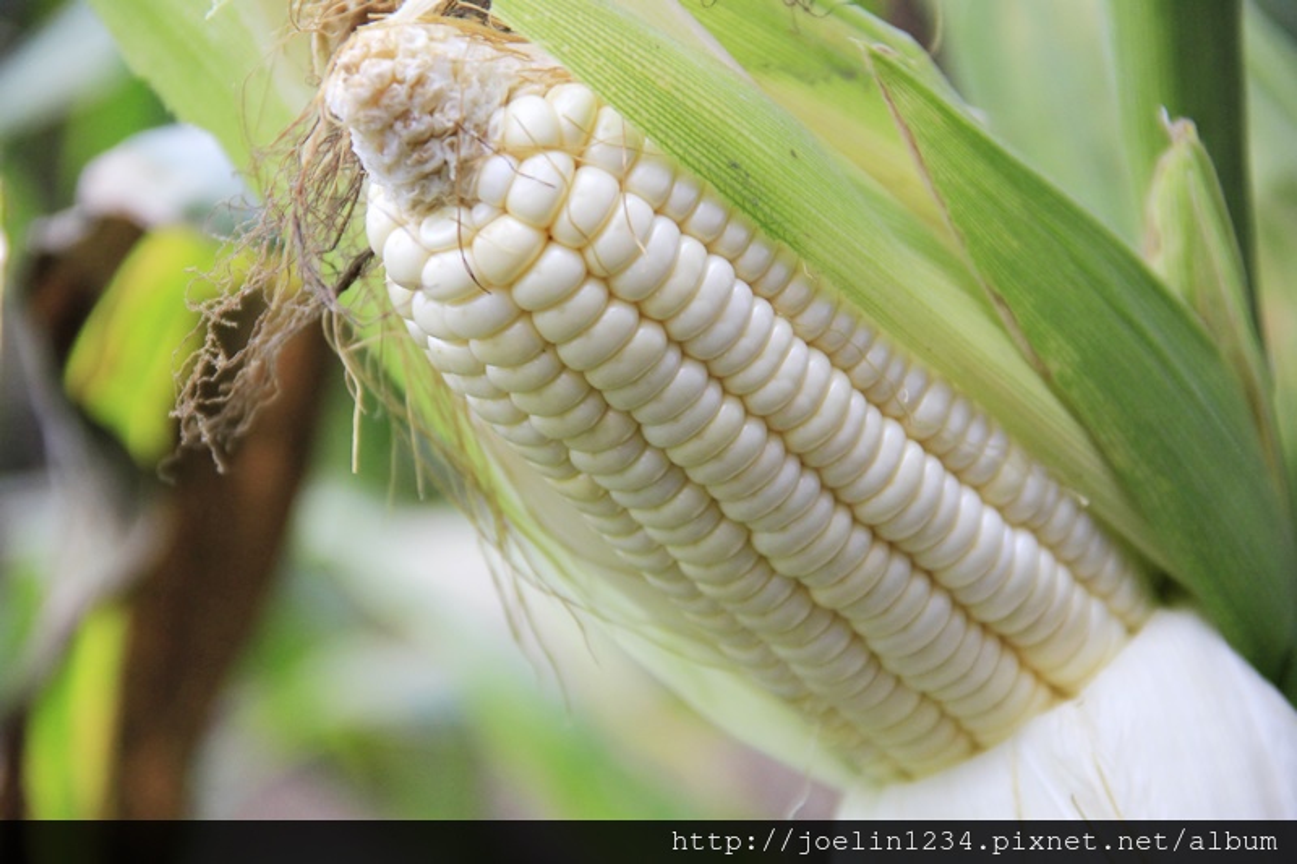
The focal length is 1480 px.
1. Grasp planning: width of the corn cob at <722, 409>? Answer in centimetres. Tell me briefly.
Approximately 4.6 centimetres.
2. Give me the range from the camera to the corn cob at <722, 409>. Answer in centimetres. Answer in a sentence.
The depth is 20.3 centimetres.
